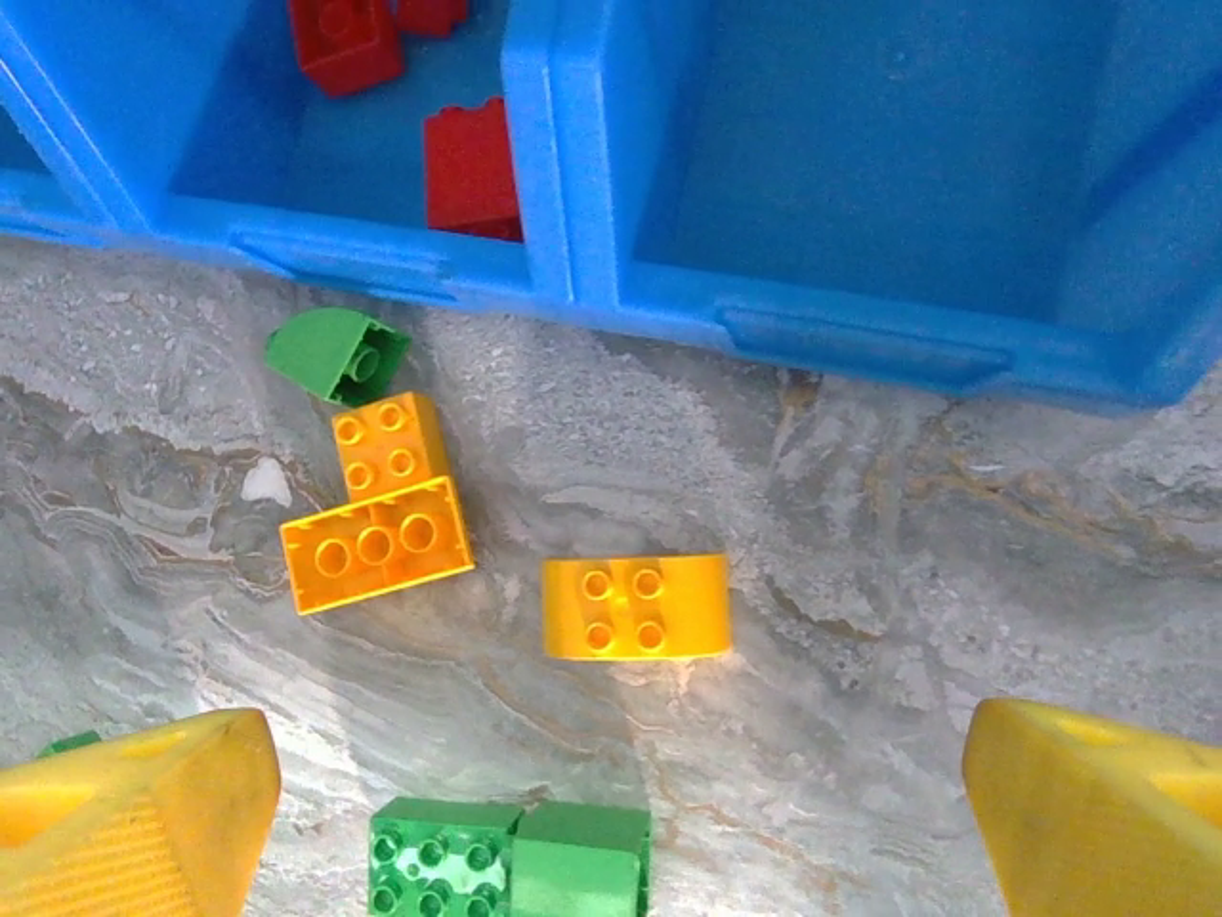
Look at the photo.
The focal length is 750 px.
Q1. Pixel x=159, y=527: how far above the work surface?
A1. 0 millimetres

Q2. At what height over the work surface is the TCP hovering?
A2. 158 millimetres

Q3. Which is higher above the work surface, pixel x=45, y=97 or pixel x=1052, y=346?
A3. pixel x=45, y=97

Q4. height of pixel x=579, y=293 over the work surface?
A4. 59 millimetres

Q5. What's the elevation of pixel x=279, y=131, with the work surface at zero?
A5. 18 millimetres

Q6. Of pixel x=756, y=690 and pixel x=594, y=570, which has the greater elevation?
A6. pixel x=594, y=570

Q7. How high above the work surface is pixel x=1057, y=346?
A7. 57 millimetres

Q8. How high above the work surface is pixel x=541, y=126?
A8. 101 millimetres

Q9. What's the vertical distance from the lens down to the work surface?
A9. 253 millimetres

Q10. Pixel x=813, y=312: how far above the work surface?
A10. 56 millimetres

